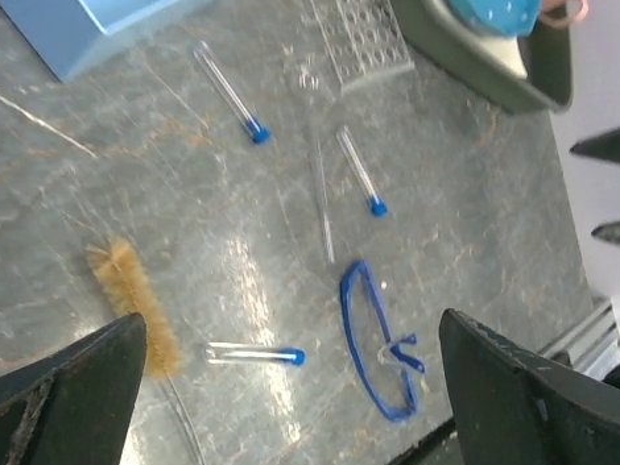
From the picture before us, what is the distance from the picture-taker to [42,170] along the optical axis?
0.298 meters

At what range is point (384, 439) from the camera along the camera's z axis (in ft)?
1.468

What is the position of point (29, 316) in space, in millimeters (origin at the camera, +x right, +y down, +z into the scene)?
(-156, 47, 280)

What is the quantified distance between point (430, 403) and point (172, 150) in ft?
1.111

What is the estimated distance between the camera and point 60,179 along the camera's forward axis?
0.996ft

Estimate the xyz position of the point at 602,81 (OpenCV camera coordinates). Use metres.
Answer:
(0.433, -0.225, 0.781)

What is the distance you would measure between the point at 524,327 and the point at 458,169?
0.218 meters

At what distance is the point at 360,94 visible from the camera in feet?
1.651

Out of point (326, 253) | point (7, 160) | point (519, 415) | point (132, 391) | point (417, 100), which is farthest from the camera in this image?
point (417, 100)

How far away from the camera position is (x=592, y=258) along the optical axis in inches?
32.56

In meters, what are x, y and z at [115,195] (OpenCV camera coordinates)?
(-0.123, -0.023, 0.325)

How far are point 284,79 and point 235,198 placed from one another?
12.1 centimetres

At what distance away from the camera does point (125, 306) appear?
302mm

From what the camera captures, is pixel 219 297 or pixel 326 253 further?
pixel 326 253

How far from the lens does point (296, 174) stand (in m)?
0.431

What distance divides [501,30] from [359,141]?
24.6 cm

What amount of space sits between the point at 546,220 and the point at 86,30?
65.1 centimetres

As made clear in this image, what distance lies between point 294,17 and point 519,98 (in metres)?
0.323

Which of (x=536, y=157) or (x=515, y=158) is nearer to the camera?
(x=515, y=158)

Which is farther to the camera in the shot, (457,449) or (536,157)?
(536,157)

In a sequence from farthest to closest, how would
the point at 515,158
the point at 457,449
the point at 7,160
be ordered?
1. the point at 515,158
2. the point at 457,449
3. the point at 7,160

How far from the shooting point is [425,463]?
0.475 meters

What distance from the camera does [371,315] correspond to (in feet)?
1.515
